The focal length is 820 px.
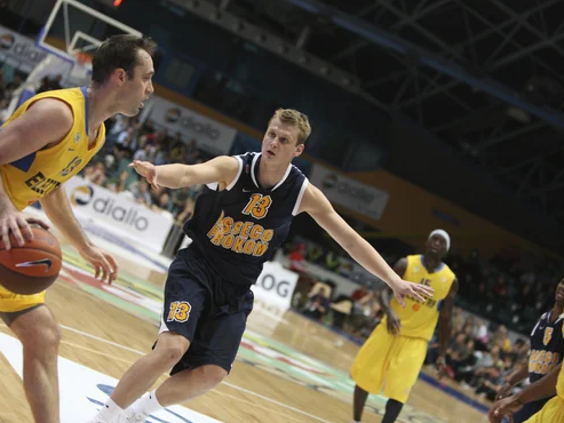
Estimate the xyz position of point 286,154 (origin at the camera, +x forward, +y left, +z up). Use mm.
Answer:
(4659, -26, 322)

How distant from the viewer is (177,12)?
26.1 metres

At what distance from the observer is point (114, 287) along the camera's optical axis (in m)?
11.1

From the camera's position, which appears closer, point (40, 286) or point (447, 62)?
point (40, 286)

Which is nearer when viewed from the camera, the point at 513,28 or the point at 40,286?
the point at 40,286

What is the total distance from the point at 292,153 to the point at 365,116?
23.6m

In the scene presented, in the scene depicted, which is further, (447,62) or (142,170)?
(447,62)

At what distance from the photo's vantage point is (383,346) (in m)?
7.68

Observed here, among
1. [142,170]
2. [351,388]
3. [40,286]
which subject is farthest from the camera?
[351,388]

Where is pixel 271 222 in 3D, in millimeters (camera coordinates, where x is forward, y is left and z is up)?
(4711, 59, -62)

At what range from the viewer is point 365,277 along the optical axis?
22900mm

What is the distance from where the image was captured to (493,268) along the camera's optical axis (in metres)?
27.4

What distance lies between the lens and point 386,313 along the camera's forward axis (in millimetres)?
7462

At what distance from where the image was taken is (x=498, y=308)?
23741 mm

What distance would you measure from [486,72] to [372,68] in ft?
22.8

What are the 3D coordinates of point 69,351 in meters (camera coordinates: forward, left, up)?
(6.13, 1.60, -1.06)

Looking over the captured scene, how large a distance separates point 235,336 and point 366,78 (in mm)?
24416

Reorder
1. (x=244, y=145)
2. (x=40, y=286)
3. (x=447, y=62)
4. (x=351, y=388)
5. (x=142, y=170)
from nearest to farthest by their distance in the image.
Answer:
(x=40, y=286), (x=142, y=170), (x=351, y=388), (x=447, y=62), (x=244, y=145)

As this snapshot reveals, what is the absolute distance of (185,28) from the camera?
26.3 m

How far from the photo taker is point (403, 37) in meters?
24.9

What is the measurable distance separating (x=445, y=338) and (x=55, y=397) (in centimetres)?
552

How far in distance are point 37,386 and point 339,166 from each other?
25.3m

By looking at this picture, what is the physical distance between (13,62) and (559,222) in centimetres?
1862
